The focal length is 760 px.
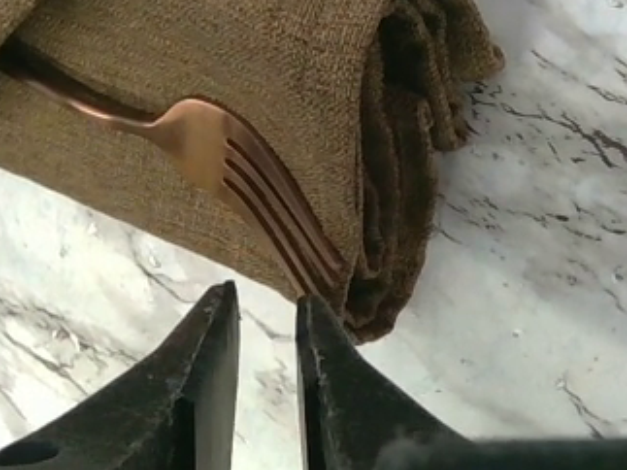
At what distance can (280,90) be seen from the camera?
14.4 centimetres

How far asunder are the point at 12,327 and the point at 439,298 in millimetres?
171

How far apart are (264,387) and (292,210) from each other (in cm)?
8.5

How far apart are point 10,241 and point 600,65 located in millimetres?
198

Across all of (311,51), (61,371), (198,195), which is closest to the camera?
(311,51)

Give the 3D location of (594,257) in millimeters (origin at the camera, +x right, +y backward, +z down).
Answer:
(59, -160, 5)

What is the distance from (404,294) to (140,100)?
0.247ft

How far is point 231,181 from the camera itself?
16.6 cm

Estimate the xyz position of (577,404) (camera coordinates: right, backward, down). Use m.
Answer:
(0.060, -0.177, 0.039)

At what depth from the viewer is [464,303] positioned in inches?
7.10

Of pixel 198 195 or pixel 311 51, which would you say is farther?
pixel 198 195

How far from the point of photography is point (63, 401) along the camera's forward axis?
28.1cm

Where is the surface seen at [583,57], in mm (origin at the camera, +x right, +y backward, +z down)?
(52, -145, -34)

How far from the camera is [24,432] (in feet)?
1.00

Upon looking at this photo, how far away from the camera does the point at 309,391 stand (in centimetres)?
9.7

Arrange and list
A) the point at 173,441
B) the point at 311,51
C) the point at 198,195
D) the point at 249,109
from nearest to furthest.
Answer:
the point at 173,441, the point at 311,51, the point at 249,109, the point at 198,195

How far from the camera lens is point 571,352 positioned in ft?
0.56

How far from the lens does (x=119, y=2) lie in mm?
160

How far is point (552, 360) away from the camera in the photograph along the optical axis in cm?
17.5

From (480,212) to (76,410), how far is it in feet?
0.35

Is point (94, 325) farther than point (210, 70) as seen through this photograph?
Yes

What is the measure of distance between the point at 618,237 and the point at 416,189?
0.138ft

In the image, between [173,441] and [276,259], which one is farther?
[276,259]
